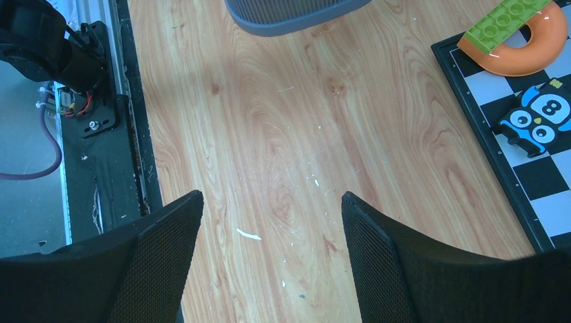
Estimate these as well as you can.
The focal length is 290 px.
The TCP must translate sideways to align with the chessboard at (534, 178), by 25.4 cm to the right.
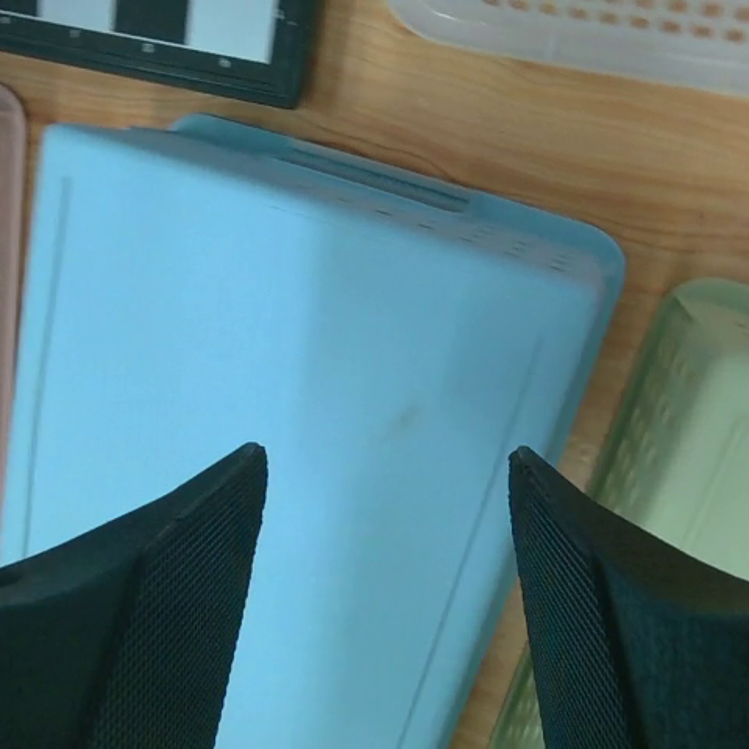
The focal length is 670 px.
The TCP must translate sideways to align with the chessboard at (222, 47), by 7.0 cm to the left.
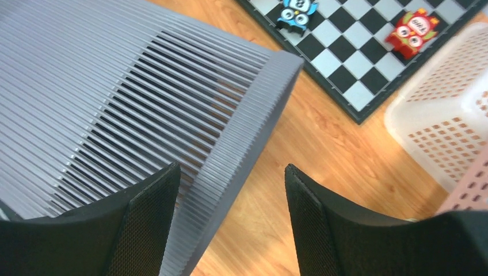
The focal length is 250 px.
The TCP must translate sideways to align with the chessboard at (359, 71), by 19.1 cm to the right.
